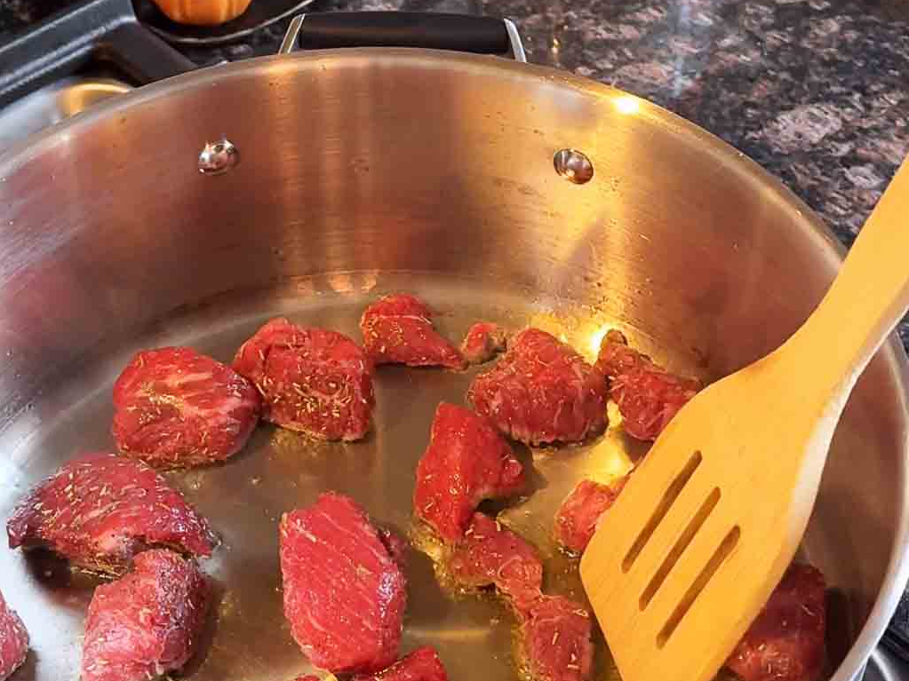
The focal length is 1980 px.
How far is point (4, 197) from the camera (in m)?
0.628
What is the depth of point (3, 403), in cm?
66.5
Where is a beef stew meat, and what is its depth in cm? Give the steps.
Position in the image: (106, 514)
Edge pixels: (13, 512), (203, 518)
Span in the image = √((203 − 13)² + (518 − 512)²) = 190 px
True span ≈ 6.0 cm
Distance from the camera = focal length × true span ÷ span in the image = 1980 × 6.0 ÷ 190 = 62.5 cm
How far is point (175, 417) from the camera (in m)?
0.649
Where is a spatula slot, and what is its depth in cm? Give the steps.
Position in the image: (662, 510)
Edge pixels: (623, 571), (699, 450)
Span in the image = √((699 − 623)² + (571 − 450)²) = 143 px
True span ≈ 4.2 cm
Distance from the camera = focal length × true span ÷ span in the image = 1980 × 4.2 ÷ 143 = 58.2 cm
